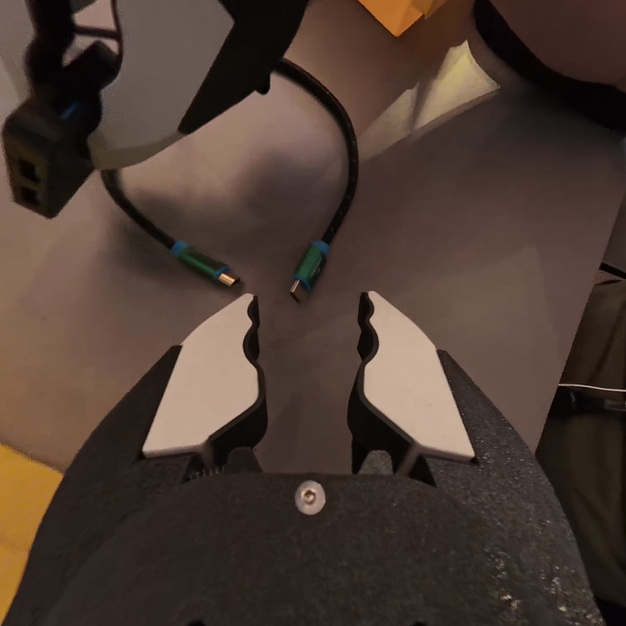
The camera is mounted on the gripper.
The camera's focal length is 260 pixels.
Now determine: the spot at x=540, y=145 or the spot at x=471, y=401, which is farther from the camera? Reply in plain English.
Answer:
Looks like the spot at x=540, y=145.
How far back from the lens is the spot at x=620, y=476 in cm? A rough figure will do. Reply in plain English.
Answer:
The depth is 21 centimeters.
Say the depth of the spot at x=471, y=160. Answer in cm. A rough figure will do. Reply in plain English.
Answer:
I'd estimate 21 centimeters.
Does the camera see the spot at x=409, y=373 from a shorter distance than the spot at x=544, y=457? Write 1 for yes and 0 for no.
Answer:
1
Distance of the spot at x=150, y=409 from camera < 3 centimeters? Write 1 for yes and 0 for no.
Answer:
0
